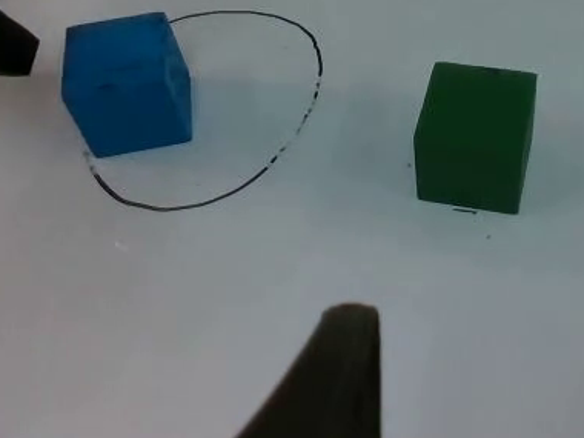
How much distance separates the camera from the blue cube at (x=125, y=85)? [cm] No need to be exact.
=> 44cm
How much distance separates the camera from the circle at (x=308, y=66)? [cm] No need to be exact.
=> 51cm
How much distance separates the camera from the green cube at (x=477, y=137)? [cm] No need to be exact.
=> 41cm
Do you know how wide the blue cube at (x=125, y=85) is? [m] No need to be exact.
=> 0.06m
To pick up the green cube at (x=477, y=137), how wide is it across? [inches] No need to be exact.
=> 2in
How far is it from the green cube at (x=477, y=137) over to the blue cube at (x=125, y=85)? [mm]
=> 169mm
